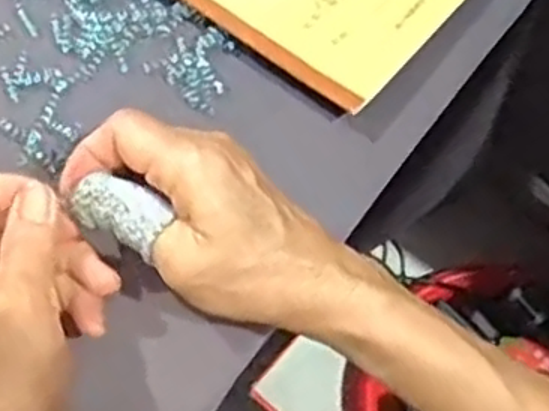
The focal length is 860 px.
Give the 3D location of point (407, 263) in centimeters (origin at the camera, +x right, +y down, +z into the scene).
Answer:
(11.5, 5.0, 77.8)

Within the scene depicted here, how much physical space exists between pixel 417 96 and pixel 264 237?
135 millimetres

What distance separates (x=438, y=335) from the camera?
34.4 cm

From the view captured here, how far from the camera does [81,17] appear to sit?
1.403 ft

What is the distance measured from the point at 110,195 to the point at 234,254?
0.186ft

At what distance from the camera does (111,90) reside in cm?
41.3

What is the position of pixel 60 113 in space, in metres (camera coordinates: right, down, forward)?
(-0.103, -0.044, 0.404)

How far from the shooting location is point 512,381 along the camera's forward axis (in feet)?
1.134

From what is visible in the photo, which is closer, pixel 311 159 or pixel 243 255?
pixel 243 255

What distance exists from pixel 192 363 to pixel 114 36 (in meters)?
0.170

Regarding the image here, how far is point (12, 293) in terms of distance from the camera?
0.304 meters

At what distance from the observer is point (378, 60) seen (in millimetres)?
419

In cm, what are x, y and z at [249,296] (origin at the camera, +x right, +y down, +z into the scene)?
(-1.0, 3.5, 33.3)

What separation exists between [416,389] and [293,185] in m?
0.113

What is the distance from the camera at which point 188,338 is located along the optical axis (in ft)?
1.204

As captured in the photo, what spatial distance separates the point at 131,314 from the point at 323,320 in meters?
0.086

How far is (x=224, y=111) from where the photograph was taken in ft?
1.358

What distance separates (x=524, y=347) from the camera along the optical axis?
764mm

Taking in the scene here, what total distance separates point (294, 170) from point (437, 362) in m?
0.116
